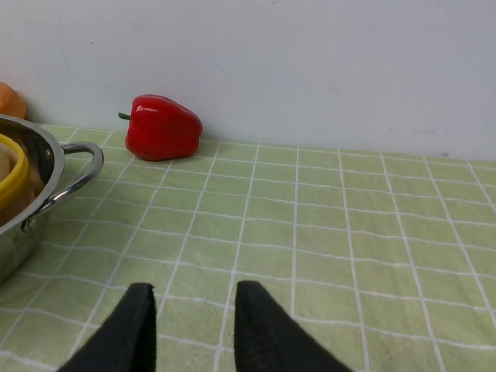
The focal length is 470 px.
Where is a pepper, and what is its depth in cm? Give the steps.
Pixel: (164, 130)
Edge pixels: (127, 131), (200, 120)
Apparent size = √((200 − 127)² + (131 − 120)²) = 74 px
Real size ≈ 8.7 cm
Depth = focal length × real size ÷ apparent size = 470 × 8.7 ÷ 74 = 55.3 cm
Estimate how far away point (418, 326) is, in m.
0.340
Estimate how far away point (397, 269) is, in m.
0.393
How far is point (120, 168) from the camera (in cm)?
54.4
